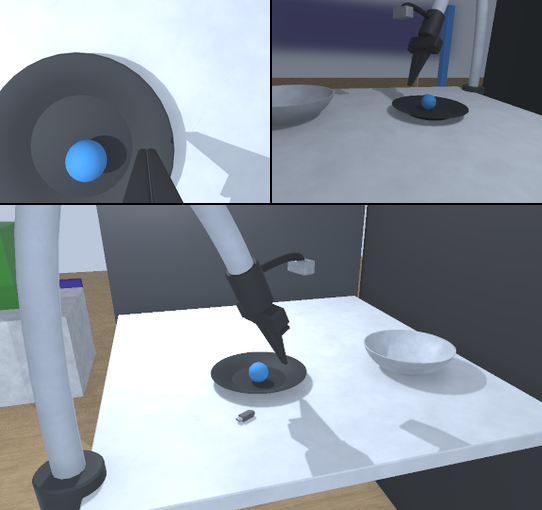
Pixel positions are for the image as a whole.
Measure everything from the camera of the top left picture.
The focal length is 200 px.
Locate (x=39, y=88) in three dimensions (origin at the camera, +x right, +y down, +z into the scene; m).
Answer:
(-0.101, -0.014, 0.212)

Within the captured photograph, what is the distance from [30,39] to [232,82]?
0.744ft

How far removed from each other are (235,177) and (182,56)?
0.471 ft

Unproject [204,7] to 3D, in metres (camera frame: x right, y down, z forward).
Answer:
(0.076, -0.102, 0.220)

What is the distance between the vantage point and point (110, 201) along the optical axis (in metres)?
0.21

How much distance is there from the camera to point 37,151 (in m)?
0.22

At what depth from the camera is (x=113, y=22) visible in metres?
0.22

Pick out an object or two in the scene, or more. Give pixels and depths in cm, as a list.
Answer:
- ball (86, 160): 18.1 cm
- plate (71, 115): 22.0 cm

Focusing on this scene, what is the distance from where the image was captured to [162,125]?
0.665 feet

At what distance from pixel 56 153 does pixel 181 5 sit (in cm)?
21.0

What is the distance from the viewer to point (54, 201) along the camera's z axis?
0.22 meters

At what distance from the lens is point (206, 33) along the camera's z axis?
220mm

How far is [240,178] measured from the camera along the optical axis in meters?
0.22

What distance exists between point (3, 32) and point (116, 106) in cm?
15.1

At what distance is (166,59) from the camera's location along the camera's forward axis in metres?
0.22
